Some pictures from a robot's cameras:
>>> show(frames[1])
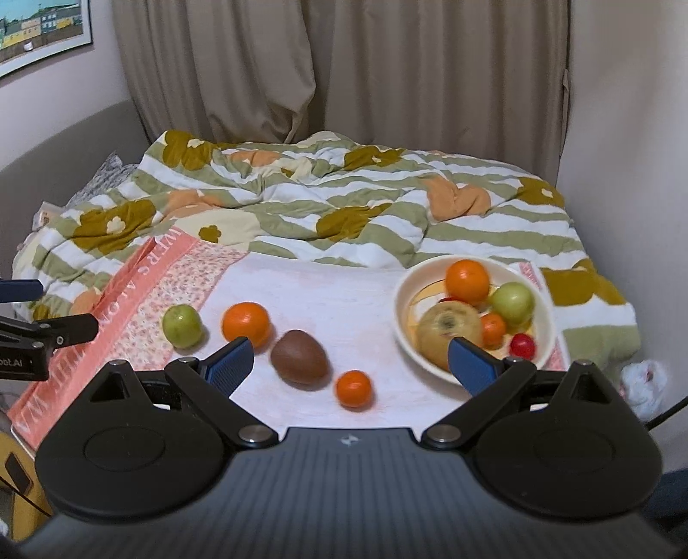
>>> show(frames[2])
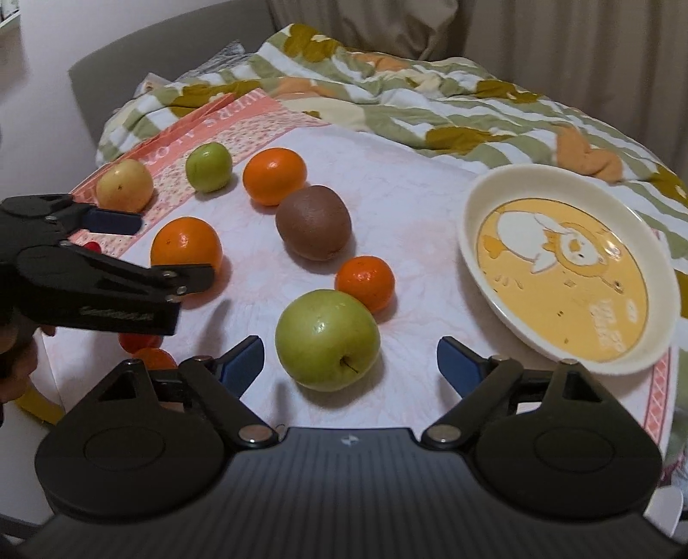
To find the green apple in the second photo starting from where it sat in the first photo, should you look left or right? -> right
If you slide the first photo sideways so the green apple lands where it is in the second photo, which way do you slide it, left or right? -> right
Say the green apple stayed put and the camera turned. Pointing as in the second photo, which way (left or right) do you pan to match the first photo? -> right
